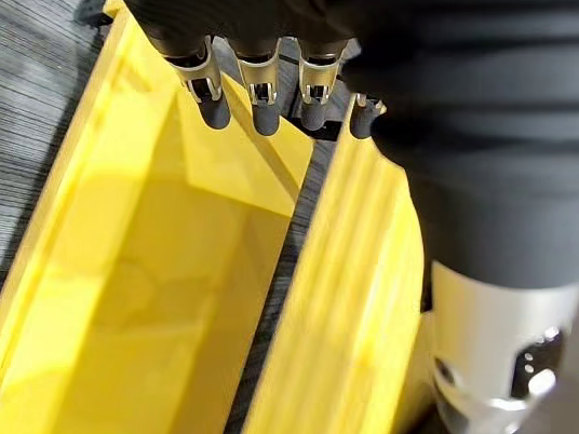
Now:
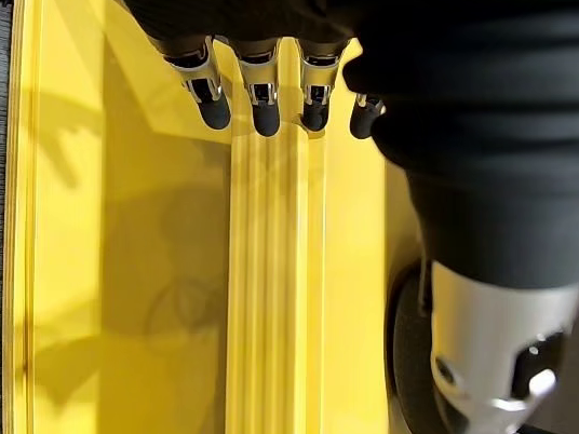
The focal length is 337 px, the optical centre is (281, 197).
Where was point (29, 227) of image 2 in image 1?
[43, 253]
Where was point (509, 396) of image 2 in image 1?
on the gripper
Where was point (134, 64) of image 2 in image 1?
[191, 121]
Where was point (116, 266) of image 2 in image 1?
[108, 308]
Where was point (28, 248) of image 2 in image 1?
[34, 274]
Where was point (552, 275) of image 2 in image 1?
on the gripper
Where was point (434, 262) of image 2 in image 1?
on the gripper
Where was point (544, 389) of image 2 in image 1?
on the gripper
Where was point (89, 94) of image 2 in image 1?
[142, 140]
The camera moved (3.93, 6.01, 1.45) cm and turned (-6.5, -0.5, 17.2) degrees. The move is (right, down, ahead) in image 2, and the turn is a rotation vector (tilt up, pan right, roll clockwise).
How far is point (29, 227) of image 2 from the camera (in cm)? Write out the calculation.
Match in image 1: (43, 253)
Lens distortion: small
Without the rotation = (43, 253) rotated by (6.5, 0.5, -17.2) degrees = (74, 280)
Shift in y = 280 - 227 = 53 px
Pixels from centre = 280 - 197 = 83 px
Depth = (focal length * move down - pixels from centre * move ahead) / shift = (337 * 6.01 - 83 * 1.45) / 53 = (2025.37 - 120.35) / 53 = 1905.02 / 53 = 35.9 cm
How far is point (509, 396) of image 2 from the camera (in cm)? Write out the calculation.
Match in image 1: it moves with the camera, so can't triangulate
Estimated depth ~ 6.8 cm
